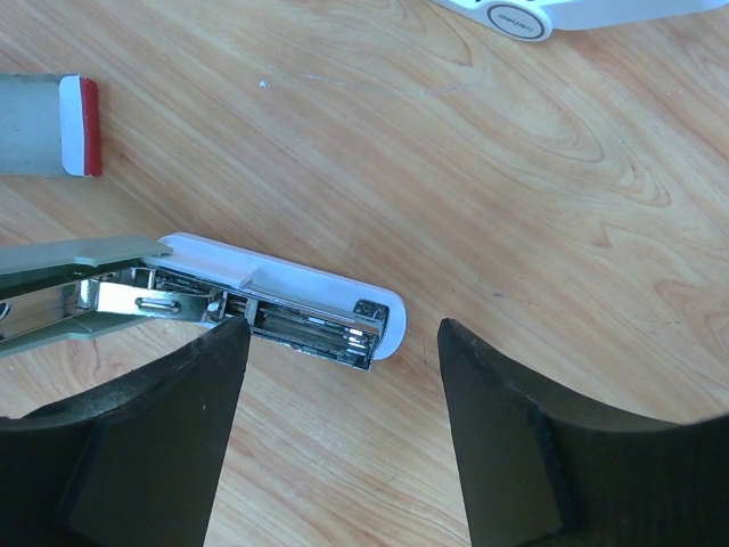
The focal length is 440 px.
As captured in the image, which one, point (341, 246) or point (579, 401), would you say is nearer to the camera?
point (579, 401)

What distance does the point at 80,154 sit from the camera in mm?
174

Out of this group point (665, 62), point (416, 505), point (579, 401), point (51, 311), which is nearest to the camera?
point (579, 401)

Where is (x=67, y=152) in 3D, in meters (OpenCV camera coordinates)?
(-0.117, -0.047, 0.175)

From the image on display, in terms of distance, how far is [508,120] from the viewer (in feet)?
0.560

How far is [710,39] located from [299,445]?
22.9 cm

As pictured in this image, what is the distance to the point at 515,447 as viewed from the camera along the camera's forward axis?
77 millimetres

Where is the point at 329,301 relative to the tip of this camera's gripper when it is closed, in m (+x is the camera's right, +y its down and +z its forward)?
(-0.006, -0.008, 0.023)

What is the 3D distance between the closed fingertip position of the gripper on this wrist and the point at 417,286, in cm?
4.8

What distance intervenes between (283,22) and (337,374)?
0.474 feet

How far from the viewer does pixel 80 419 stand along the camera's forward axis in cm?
6.6

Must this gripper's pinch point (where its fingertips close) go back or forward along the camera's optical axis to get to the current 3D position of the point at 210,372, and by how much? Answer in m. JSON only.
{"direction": "back", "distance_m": 0.038}

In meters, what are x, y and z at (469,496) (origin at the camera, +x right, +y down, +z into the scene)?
(0.027, 0.056, 0.109)

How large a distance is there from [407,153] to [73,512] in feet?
0.496

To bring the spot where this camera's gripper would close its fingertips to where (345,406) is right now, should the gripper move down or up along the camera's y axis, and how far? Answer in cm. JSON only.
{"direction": "down", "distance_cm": 4.0}

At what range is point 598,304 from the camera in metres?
0.181

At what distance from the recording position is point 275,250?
186 mm

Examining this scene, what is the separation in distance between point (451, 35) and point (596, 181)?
3.12 inches

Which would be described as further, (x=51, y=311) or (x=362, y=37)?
(x=362, y=37)

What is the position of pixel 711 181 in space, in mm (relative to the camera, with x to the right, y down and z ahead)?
(135, -34, 169)

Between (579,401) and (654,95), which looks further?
(654,95)

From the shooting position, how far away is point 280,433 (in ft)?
0.657

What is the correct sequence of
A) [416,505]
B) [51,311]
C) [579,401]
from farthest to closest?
[416,505], [51,311], [579,401]

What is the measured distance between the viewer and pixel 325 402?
196 mm

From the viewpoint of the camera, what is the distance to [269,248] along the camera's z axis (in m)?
0.186

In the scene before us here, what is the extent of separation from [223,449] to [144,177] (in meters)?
0.120

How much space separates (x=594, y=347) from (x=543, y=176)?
0.074m
